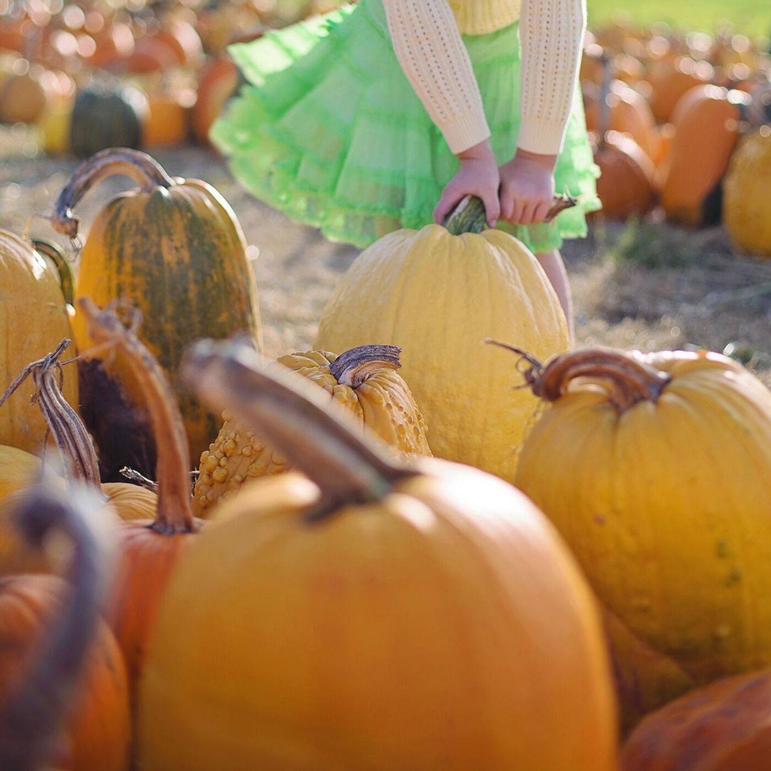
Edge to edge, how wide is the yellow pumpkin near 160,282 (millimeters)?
211 mm.
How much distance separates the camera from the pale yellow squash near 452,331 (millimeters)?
1670 mm.
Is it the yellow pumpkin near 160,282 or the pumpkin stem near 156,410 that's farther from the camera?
The yellow pumpkin.
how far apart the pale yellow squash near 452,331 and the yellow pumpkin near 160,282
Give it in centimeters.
37.2 cm.
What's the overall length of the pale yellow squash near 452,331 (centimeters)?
26.1 cm.
